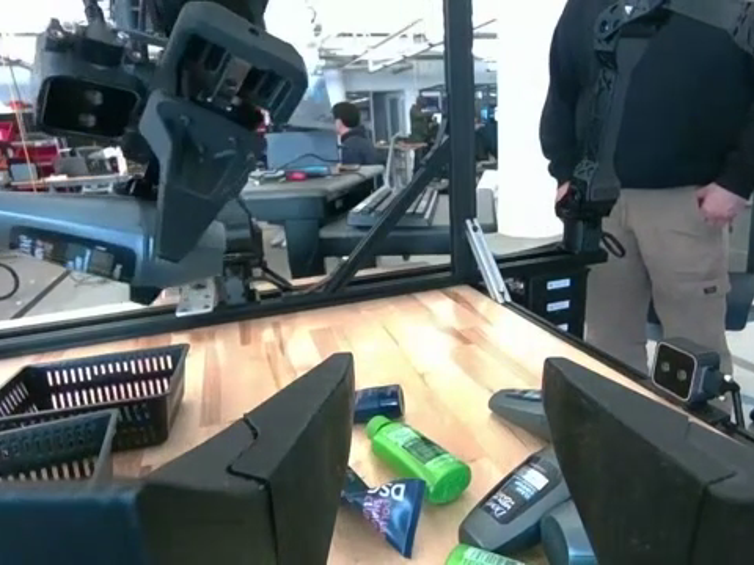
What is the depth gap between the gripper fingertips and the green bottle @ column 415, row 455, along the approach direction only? 211 mm.
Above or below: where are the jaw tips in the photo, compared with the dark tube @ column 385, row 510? Above.
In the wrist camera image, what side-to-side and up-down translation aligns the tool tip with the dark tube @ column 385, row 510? Left: 22 mm; down: 190 mm.
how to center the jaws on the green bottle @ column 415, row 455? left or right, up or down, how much Left: 2 mm; down: 188 mm.
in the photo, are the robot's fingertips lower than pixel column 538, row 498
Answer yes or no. No.
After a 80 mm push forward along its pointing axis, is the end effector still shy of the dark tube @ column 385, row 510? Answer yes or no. Yes.
